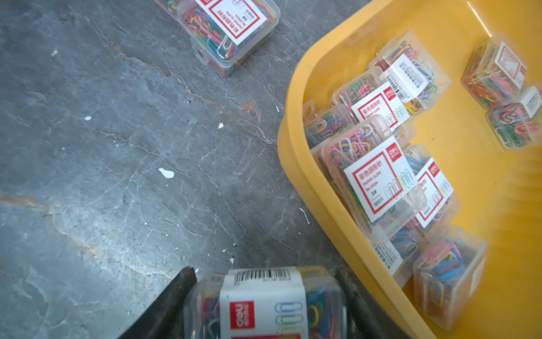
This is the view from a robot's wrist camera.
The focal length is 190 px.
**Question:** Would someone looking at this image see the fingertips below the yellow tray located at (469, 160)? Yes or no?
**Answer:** yes

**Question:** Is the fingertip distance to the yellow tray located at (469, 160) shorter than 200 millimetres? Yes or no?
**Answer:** no

